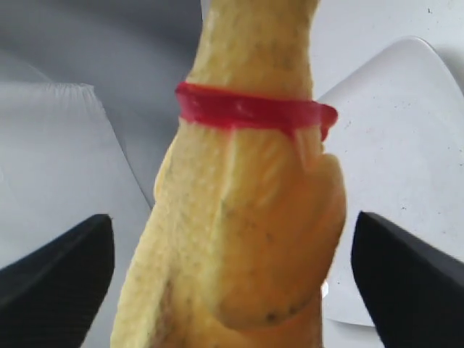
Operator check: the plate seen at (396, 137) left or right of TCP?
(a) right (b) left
a
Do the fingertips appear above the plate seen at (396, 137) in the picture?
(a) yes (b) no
b
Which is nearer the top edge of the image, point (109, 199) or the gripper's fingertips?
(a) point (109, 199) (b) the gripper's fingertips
a
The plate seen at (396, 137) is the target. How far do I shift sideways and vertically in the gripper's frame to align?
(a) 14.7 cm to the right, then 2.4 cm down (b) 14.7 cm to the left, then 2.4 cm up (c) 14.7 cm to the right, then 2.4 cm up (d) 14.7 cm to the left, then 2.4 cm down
a
